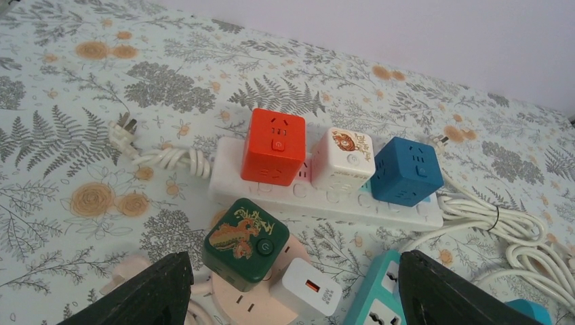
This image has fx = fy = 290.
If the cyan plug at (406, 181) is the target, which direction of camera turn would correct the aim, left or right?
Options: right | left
right
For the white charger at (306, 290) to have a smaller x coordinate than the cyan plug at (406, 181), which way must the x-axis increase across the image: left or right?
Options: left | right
right
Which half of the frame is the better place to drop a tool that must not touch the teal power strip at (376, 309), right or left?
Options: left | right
left
